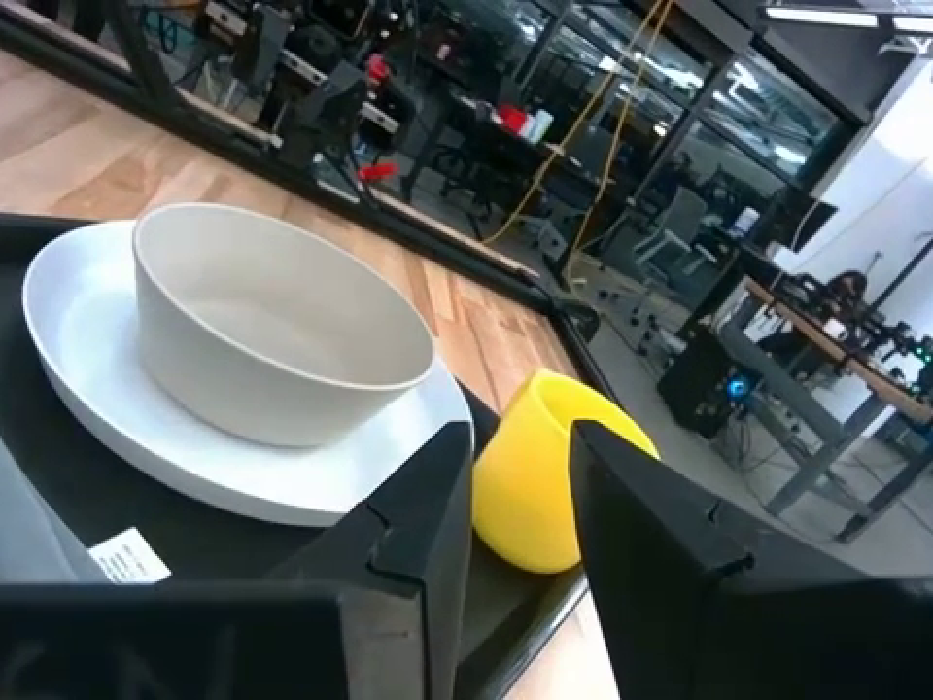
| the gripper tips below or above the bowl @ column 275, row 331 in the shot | below |
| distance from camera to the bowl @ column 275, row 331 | 16.3 inches |
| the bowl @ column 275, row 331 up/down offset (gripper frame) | down 3.2 inches |
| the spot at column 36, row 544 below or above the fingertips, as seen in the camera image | below |
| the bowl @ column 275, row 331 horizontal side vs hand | left |
